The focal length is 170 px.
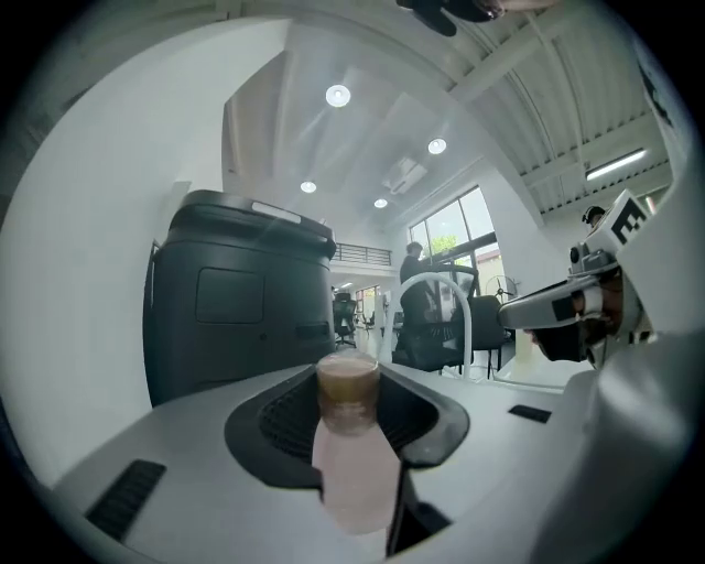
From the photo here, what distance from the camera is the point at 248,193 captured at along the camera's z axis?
17.968 feet

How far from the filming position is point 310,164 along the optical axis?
201.17 inches

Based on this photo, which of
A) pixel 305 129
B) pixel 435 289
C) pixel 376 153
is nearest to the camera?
pixel 435 289

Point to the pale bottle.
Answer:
[353,441]

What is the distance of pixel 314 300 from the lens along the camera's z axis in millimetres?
488

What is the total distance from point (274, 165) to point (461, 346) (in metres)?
7.036

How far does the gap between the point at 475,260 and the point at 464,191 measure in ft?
7.797

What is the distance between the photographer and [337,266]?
6.543 metres

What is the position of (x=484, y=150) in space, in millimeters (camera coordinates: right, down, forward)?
(4192, -4154, 3549)

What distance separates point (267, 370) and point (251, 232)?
34.3cm

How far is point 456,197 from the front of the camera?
4919 mm

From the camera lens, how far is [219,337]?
29.9 centimetres

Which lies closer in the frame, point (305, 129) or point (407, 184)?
point (305, 129)

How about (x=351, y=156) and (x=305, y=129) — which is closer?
(x=305, y=129)

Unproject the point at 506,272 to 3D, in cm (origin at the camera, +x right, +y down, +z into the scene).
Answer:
(402.0, -24.5, 338.1)

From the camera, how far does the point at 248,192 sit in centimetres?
545.6

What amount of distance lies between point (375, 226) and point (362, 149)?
373.2 centimetres

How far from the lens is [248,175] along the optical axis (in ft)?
16.584
